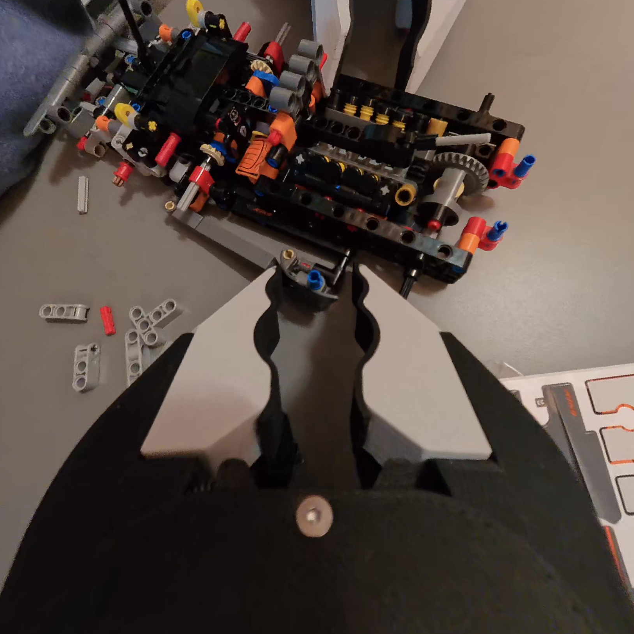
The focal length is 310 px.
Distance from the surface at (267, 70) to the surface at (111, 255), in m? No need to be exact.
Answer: 0.13m
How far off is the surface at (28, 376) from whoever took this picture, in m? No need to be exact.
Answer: 0.17m
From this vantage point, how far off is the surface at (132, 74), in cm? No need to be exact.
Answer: 16cm
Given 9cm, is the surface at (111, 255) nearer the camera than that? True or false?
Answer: False
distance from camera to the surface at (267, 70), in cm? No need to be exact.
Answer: 15cm
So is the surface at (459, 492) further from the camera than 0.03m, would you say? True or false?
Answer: True
